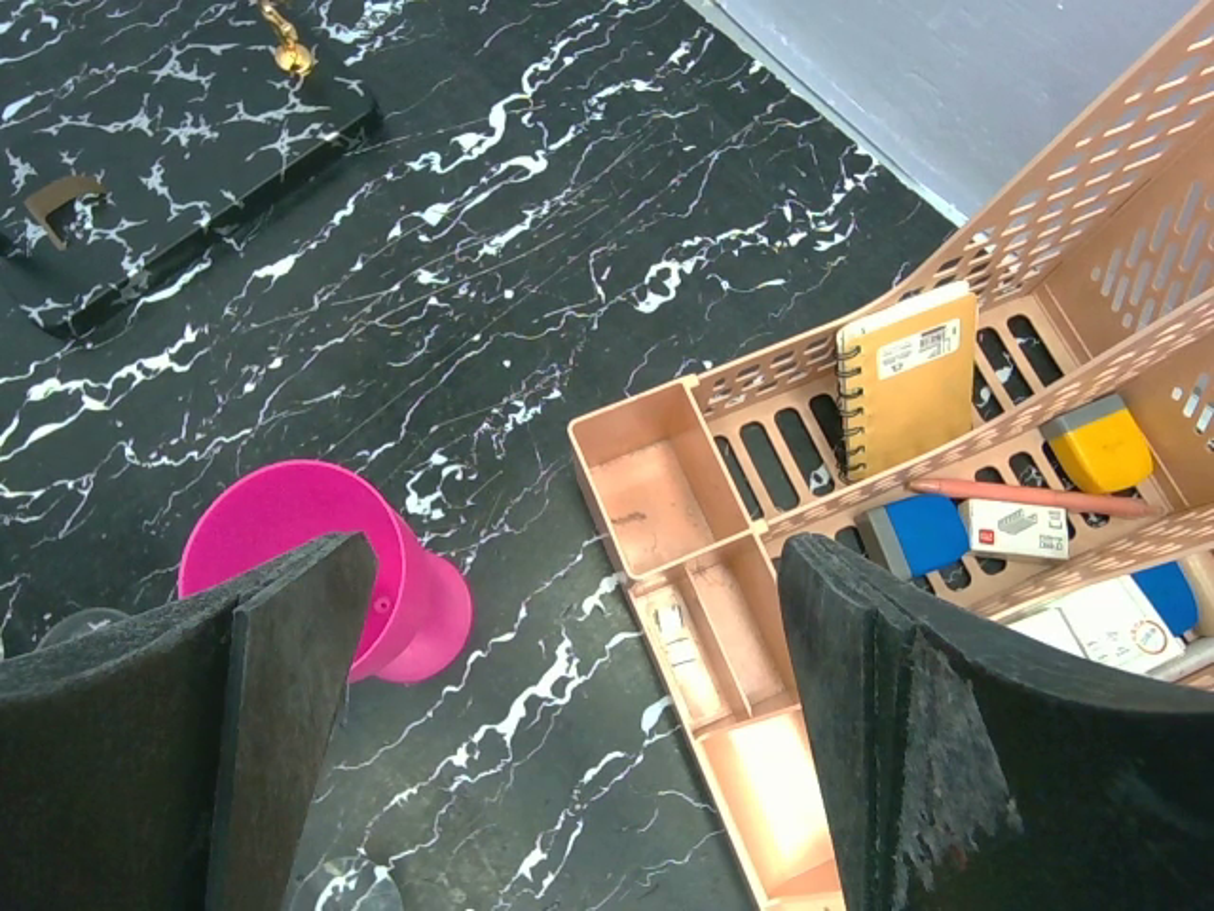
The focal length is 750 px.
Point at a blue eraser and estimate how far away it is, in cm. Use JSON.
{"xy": [913, 536], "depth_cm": 41.0}
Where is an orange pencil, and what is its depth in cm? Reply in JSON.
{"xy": [1123, 507], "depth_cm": 42.5}
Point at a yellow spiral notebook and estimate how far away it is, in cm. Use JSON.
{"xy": [903, 355], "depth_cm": 39.2}
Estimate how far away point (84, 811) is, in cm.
6.8
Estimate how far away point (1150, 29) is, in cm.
36.7
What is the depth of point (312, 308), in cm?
48.1
